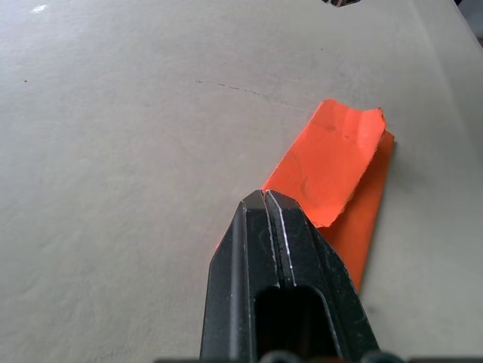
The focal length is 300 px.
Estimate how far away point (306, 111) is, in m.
0.148
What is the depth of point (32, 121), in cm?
11.3
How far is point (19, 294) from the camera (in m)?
0.079
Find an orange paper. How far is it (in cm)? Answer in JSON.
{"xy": [333, 169], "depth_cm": 12.2}
